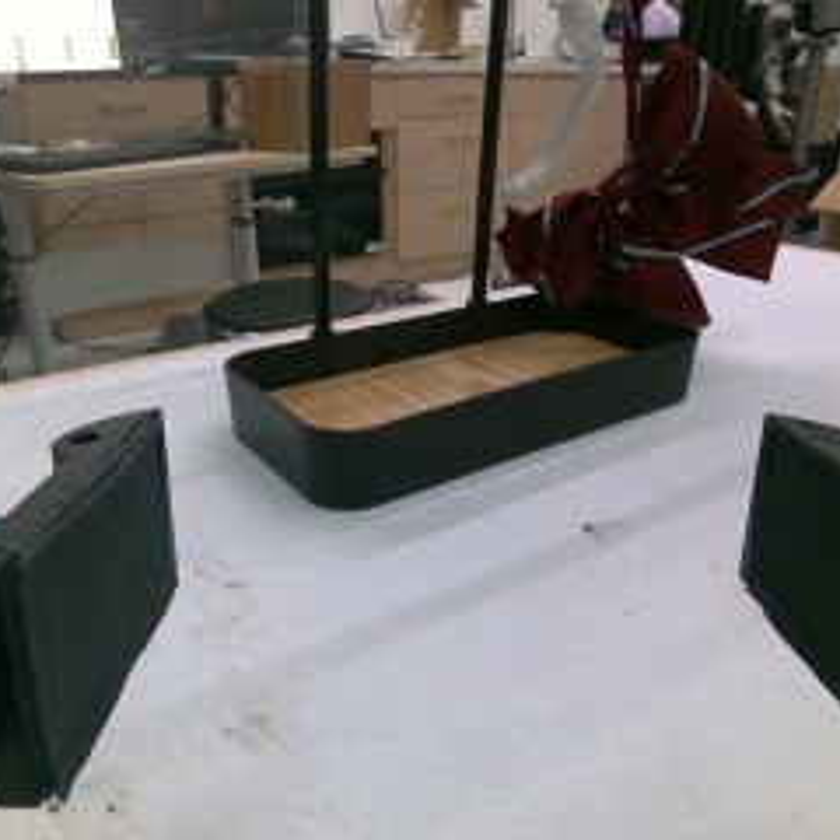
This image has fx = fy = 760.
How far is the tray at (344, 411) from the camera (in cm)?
32.8
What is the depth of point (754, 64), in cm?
326.9
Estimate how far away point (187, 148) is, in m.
1.56
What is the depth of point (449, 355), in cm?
37.8
